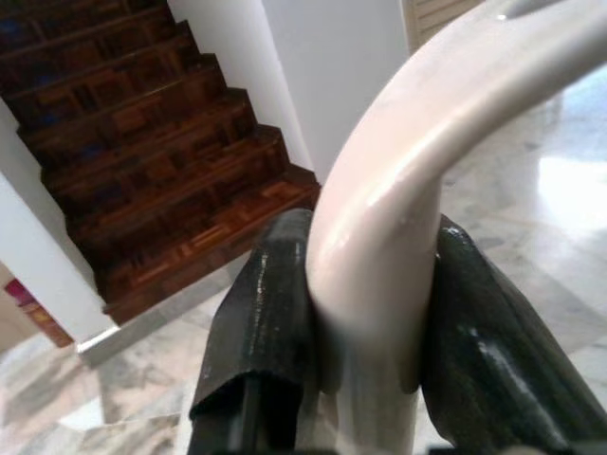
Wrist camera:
Operator: Distance of the surface at x=499, y=59 from the lens? A rough figure will do.
Robot: 8 cm
Operator: Camera-to-surface at x=534, y=101 range? A rough figure will do.
Robot: 8 cm
Operator: Calculate the distance from the surface at x=499, y=59 to the surface at x=356, y=441. A rough figure will do.
Robot: 8 cm
Operator: the surface at x=97, y=424 further from lens than the surface at x=527, y=44
Robot: yes
